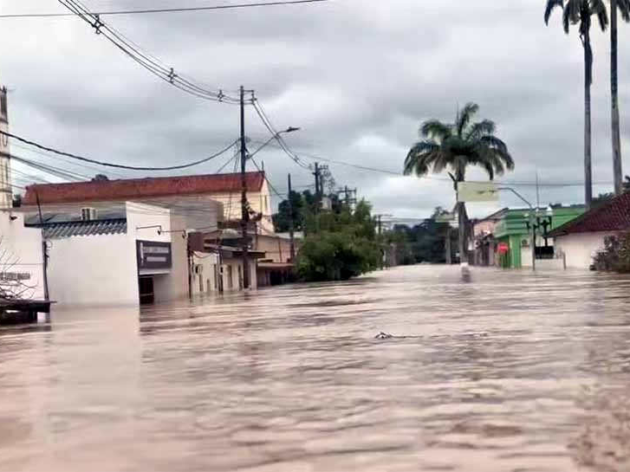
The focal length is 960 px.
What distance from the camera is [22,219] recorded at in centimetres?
3612

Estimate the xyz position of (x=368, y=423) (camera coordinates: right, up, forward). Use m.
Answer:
(0.43, -1.52, 7.77)

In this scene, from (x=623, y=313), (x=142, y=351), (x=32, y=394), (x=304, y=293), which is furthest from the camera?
(x=304, y=293)

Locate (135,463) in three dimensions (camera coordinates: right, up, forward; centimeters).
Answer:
(-125, -159, 670)

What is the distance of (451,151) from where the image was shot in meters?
71.2

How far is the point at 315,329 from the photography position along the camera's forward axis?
18422mm

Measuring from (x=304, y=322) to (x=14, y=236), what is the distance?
18137 mm

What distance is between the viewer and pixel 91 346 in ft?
56.4

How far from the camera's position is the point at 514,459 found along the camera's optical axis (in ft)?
20.8

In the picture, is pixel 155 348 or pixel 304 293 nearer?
pixel 155 348

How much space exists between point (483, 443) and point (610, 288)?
81.5 ft

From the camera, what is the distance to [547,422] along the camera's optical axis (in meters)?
7.51

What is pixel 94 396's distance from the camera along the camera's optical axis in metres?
10.2

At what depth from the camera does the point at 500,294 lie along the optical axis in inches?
1184

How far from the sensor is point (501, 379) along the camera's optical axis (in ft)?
32.7

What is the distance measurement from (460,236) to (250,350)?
64154mm

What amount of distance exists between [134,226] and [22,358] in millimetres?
28252

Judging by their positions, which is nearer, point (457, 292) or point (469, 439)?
point (469, 439)

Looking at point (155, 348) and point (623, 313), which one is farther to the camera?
point (623, 313)

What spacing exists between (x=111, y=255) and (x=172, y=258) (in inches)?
253

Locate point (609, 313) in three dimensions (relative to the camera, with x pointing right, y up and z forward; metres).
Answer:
(5.73, -1.52, 18.64)

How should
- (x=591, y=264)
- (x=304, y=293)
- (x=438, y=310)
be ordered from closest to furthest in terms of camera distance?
(x=438, y=310), (x=304, y=293), (x=591, y=264)

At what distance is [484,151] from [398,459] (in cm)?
6623
